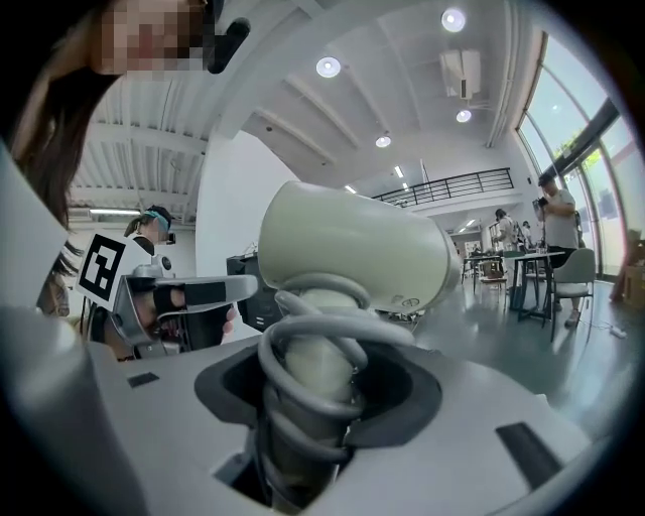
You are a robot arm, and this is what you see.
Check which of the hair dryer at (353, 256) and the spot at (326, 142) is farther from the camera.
the spot at (326, 142)
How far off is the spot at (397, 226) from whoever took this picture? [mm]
95mm
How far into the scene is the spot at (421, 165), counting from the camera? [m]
4.482m
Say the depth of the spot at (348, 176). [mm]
5773mm
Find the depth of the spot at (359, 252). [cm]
9.2cm
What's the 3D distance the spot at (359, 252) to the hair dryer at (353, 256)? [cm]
0.5cm
